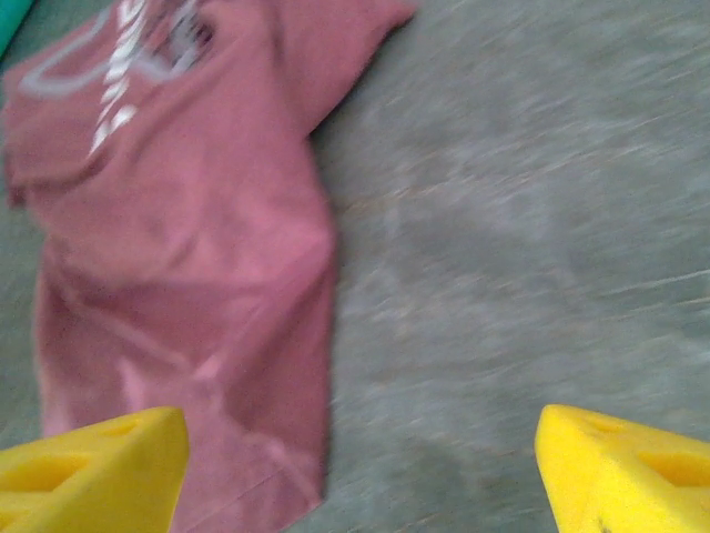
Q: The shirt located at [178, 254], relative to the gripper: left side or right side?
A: Left
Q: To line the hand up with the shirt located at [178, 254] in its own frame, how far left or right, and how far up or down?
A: Left 9.5 cm, then down 2.2 cm
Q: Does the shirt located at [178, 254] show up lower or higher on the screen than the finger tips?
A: Higher
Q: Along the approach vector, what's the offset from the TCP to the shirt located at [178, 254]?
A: 13.5 cm
